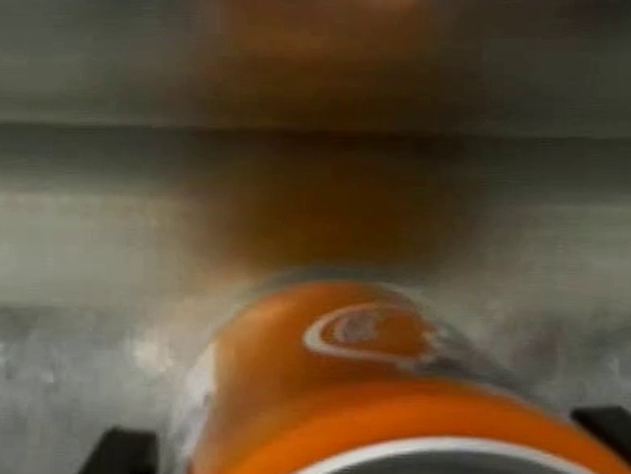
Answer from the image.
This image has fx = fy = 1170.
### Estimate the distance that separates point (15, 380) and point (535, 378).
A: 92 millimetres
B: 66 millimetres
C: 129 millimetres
A: 92 millimetres

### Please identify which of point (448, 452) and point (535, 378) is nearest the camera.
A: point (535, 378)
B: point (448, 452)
B: point (448, 452)

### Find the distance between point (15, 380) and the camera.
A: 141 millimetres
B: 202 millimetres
B: 202 millimetres

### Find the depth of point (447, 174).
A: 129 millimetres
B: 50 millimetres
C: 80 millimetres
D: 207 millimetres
D: 207 millimetres

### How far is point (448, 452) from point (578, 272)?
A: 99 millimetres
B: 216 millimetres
A: 99 millimetres

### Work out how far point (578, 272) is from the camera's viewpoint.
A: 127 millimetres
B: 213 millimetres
B: 213 millimetres

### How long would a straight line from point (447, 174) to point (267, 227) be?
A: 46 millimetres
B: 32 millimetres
B: 32 millimetres

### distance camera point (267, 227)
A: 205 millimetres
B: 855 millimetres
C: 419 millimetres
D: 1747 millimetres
A: 205 millimetres

